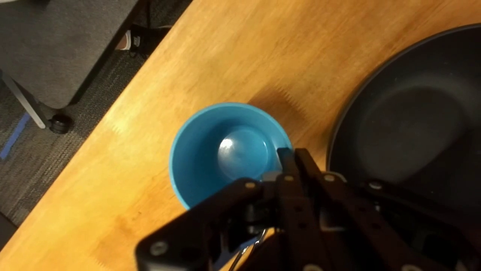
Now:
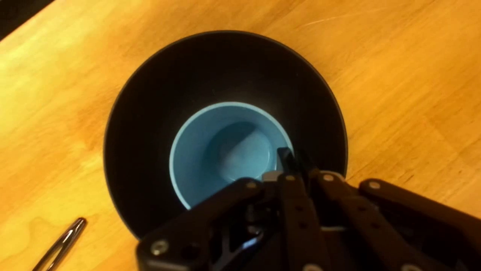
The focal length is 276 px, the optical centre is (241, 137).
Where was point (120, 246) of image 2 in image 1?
hidden
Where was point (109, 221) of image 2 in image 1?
hidden
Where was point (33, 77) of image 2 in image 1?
[189, 94]
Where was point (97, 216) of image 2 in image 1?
hidden
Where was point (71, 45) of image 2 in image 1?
[222, 51]
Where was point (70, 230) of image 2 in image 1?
hidden
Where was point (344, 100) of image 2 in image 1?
out of view
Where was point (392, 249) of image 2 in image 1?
on the gripper
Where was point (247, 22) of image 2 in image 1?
out of view
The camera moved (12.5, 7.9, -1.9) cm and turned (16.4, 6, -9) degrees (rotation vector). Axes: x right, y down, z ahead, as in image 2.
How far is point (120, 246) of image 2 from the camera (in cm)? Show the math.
Match in image 1: hidden, so can't triangulate
Estimated depth ≈ 25.4 cm
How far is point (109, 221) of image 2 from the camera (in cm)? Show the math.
Match in image 1: hidden, so can't triangulate
Estimated depth ≈ 25.5 cm
